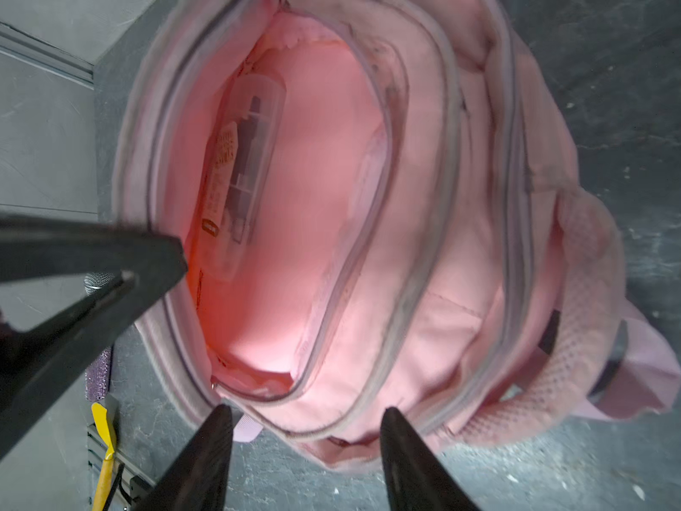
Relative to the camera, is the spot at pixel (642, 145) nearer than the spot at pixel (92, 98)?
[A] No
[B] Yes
B
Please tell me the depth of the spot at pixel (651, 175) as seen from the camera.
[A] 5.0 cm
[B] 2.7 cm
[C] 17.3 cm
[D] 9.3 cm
C
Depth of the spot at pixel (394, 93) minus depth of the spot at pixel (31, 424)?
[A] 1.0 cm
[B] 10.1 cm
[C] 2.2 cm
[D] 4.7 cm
D
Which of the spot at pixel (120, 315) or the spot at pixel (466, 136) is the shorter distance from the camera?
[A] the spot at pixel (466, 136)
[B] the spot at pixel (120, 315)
B
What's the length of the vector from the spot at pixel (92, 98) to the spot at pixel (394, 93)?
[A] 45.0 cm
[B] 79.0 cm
B
